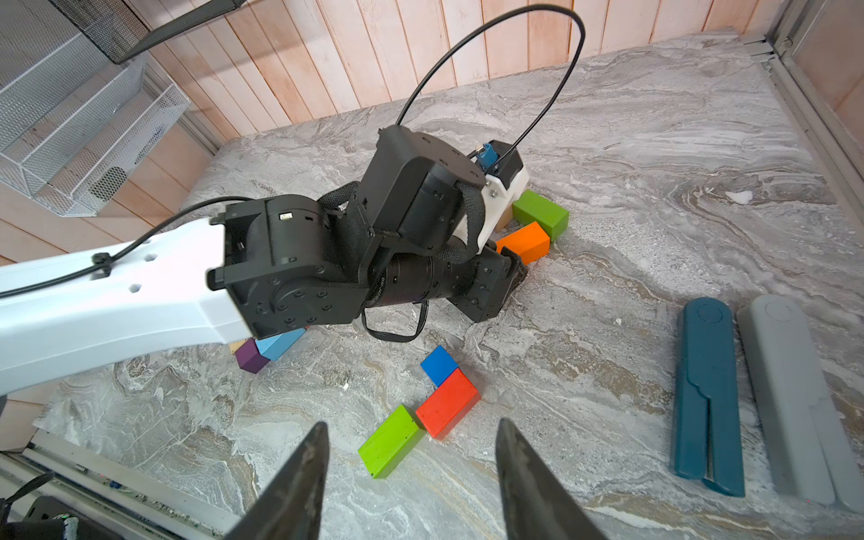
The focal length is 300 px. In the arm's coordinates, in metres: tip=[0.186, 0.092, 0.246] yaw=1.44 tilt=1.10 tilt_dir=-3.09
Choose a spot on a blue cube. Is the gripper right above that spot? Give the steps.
Blue cube: pixel (439, 366)
Where the gripper would land: (502, 473)
Offset right in the picture ~ -0.048 m
Offset up in the picture ~ 0.088 m
Picture right, in the arm's axes = (cos(yaw), sin(yaw)) = (cos(1.44), sin(1.44)) = (0.130, 0.991)
Picture up, in the arm's axes = (-sin(yaw), cos(yaw)) = (-0.991, 0.130)
Move = offset right * picture right + offset up * picture up = -0.048 * (0.130, 0.991) + 0.088 * (-0.991, 0.130) = (-0.093, -0.036) m
Goal = tip + move = (0.186, 0.092) + (-0.093, -0.036) = (0.093, 0.056) m
Distance to move = sqrt((-0.093)**2 + (-0.036)**2) = 0.100 m
Lined up (within 0.02 m)? 0.100 >= 0.02, so no
